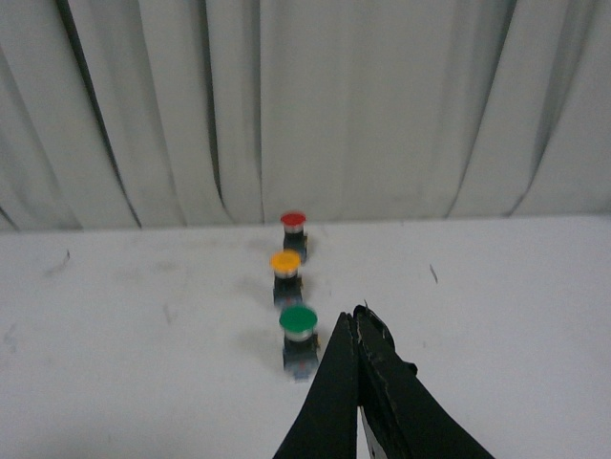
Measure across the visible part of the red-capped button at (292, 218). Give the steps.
Actual span ≈ 3.7 cm
Endpoints: (281, 218), (305, 218)
Apparent span = 305 − 281 = 24 px
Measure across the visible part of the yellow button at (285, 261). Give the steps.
Actual span ≈ 3.7 cm
Endpoints: (270, 261), (300, 261)
Apparent span = 300 − 270 = 30 px
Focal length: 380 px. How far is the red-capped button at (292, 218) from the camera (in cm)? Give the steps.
Depth = focal length × actual span ÷ apparent span = 380 × 3.7 ÷ 24 = 58.6 cm
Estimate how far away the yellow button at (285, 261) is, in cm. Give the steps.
Depth = focal length × actual span ÷ apparent span = 380 × 3.7 ÷ 30 = 46.9 cm
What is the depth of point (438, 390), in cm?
39.4
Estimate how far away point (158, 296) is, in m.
0.54
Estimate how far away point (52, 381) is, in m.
0.42
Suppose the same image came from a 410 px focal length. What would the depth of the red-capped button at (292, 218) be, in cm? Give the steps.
Depth = focal length × actual span ÷ apparent span = 410 × 3.7 ÷ 24 = 63.2 cm
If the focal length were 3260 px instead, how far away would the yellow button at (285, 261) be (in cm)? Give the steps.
Depth = focal length × actual span ÷ apparent span = 3260 × 3.7 ÷ 30 = 402.1 cm
